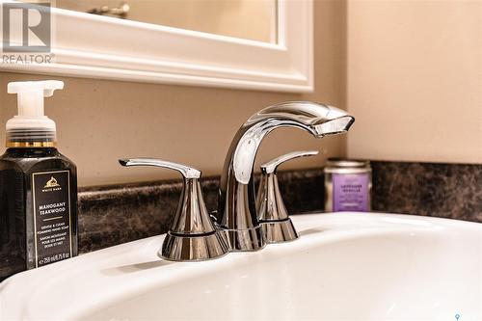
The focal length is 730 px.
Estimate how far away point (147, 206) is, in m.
0.677
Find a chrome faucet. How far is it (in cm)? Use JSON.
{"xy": [239, 186], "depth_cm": 63.0}
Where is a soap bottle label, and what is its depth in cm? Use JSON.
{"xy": [51, 216], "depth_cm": 56.9}
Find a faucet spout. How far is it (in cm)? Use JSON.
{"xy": [245, 157], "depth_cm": 63.0}
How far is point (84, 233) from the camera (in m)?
0.634
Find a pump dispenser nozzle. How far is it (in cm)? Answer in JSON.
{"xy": [32, 115], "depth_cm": 56.7}
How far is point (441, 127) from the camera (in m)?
0.809
